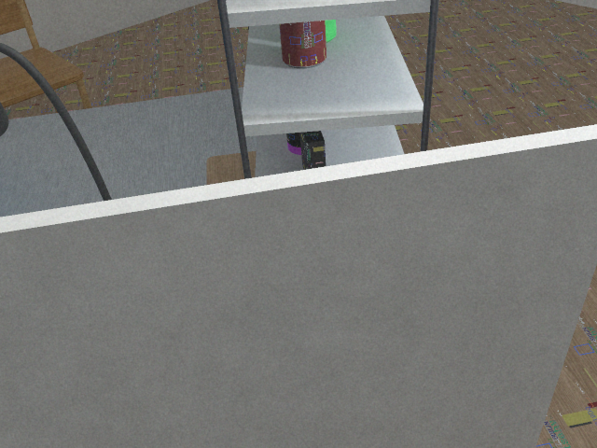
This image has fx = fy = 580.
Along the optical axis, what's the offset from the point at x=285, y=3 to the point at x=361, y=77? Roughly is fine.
18 cm

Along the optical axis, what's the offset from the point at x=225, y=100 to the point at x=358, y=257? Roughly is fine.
-113 cm

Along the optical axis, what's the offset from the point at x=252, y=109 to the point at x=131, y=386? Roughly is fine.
-31 cm

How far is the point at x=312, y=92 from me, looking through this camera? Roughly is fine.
88 cm

